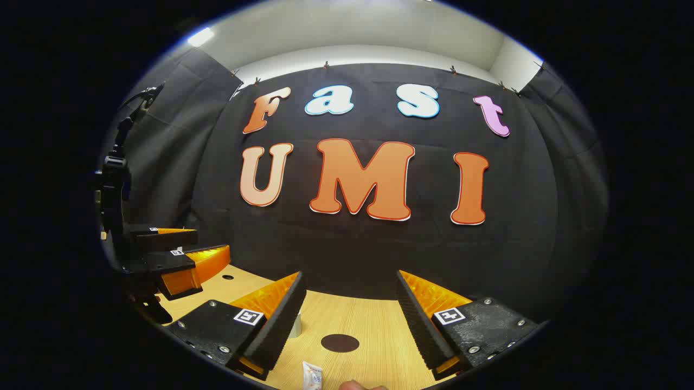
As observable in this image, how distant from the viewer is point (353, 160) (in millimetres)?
574

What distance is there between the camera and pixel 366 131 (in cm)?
58.5

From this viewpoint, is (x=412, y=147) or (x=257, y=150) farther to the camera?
(x=257, y=150)

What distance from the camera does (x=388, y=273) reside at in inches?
20.93

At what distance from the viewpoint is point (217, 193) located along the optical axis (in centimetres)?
66.9

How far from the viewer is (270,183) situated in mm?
644

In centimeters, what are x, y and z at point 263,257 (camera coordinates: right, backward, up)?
(-36.4, -62.9, -27.0)

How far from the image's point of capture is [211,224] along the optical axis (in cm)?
66.8

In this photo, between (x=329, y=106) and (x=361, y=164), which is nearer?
(x=361, y=164)

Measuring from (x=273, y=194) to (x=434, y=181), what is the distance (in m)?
0.587

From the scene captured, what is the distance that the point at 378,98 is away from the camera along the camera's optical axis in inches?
23.70

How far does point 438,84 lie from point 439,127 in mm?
317

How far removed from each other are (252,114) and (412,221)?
970 mm

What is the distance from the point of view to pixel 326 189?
58.5 cm

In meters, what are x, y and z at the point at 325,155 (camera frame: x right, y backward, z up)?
(-0.089, -0.597, 0.182)

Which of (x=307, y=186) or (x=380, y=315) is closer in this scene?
(x=380, y=315)

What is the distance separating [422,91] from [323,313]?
3.323 ft
